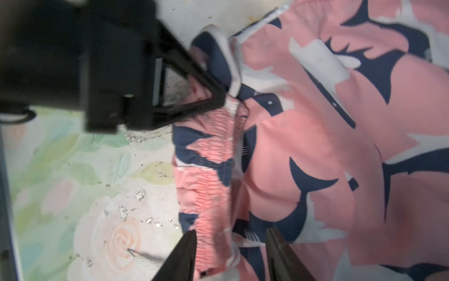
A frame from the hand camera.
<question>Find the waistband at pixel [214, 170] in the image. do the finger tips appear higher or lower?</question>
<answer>The finger tips are lower in the image.</answer>
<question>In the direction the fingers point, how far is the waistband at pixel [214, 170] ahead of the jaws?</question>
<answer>Something like 4.0 cm.</answer>
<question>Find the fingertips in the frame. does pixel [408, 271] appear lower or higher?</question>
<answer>In the frame, pixel [408, 271] appears lower than the fingertips.</answer>
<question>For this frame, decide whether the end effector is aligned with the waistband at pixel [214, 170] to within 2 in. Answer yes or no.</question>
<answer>Yes.</answer>
